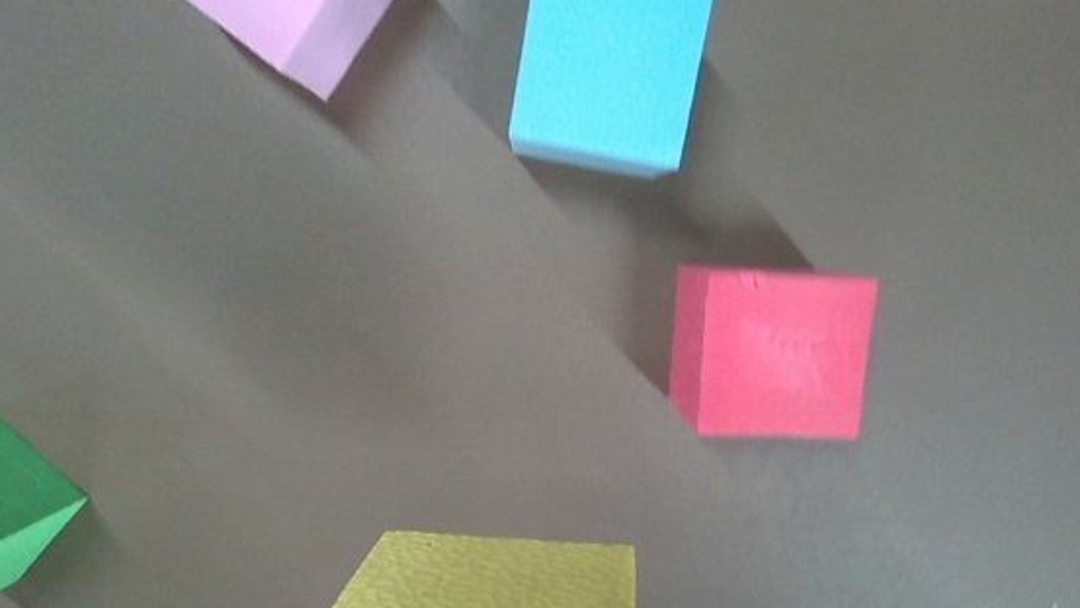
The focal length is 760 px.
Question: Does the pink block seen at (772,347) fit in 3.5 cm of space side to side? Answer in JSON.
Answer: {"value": false}

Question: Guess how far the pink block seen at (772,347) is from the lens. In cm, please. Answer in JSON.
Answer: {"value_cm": 27.5}

